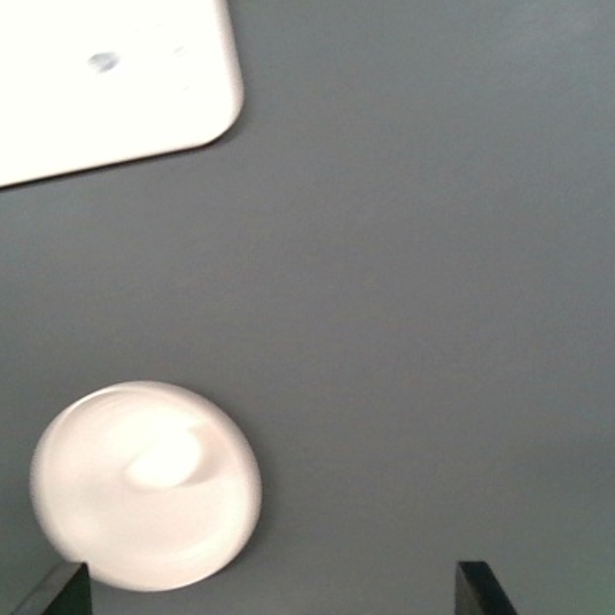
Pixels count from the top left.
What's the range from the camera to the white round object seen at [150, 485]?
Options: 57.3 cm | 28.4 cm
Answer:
57.3 cm
